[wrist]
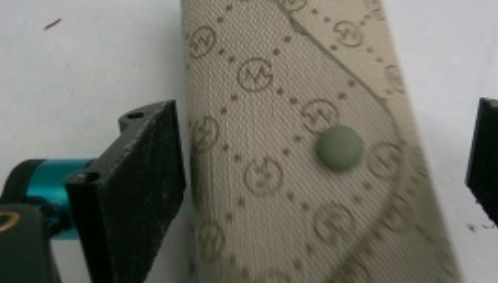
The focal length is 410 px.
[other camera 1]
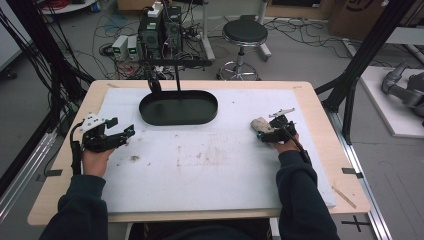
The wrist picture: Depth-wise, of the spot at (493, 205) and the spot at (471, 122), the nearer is the spot at (493, 205).
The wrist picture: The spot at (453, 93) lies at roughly 5 in from the camera.
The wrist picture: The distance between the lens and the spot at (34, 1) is 5 in.
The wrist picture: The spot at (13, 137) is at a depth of 5 in.
